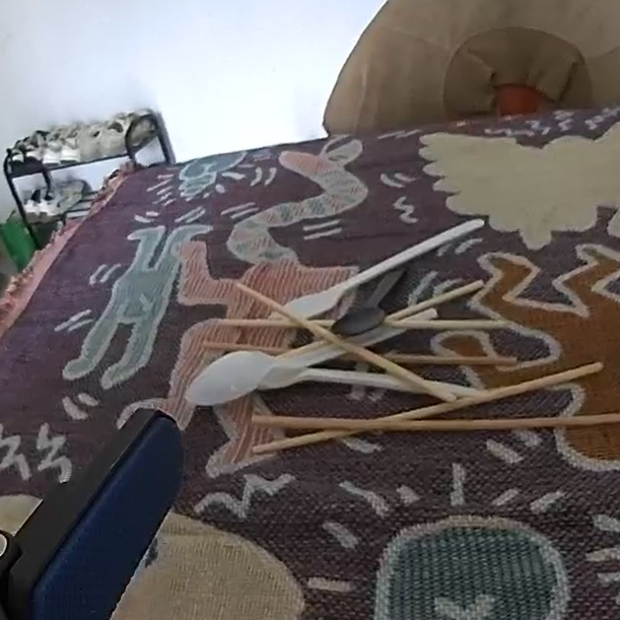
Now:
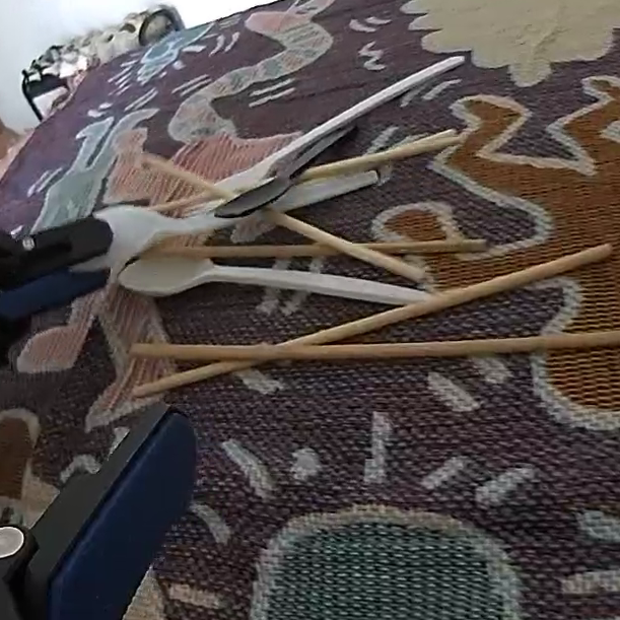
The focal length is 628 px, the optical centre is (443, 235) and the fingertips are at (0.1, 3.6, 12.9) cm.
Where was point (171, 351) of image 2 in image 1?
[279, 422]
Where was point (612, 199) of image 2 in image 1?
[601, 333]
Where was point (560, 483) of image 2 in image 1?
[581, 499]
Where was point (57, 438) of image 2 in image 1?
[184, 482]
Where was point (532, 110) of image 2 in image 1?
[540, 267]
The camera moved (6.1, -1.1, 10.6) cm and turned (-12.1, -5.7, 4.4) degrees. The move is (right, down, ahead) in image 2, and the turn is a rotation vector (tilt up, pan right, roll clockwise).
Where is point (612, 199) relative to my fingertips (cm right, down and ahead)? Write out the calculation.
Match in image 1: (601, 333)
Lens distortion: small
With the camera's turn undone = (601, 333) rotated by (12.1, 5.7, -4.4) degrees = (670, 185)
Parallax in x = 670 - 612 = 58 px
Pixels from centre = 670 - 443 = 227 px
Depth = (focal length · move right - pixels from centre · move ahead) / parallax = (628 · 6.1 - 227 · 10.6) / 58 = (3830.8 - 2406.2) / 58 = 1424.6 / 58 = 24.6 cm
Right of the camera ≈ 6.8 cm
Down from the camera ≈ -1.4 cm
From the fingertips = (right, down, depth) - fingertips = (6.8, -1.4, 24.6) - (0.1, 3.6, 12.9) = (6.7, -5.0, 11.7) cm
Between the fingers? no
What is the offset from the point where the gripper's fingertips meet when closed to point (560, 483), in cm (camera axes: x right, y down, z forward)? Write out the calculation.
Match in image 1: (581, 499)
Lens distortion: too large to triangulate
Estimated depth ≈ 15.5 cm
Right of the camera ≈ 3.1 cm
Down from the camera ≈ 6.6 cm
From the fingertips = (right, down, depth) - fingertips = (3.1, 6.6, 15.5) - (0.1, 3.6, 12.9) = (3.0, 3.0, 2.6) cm
Between the fingers? no
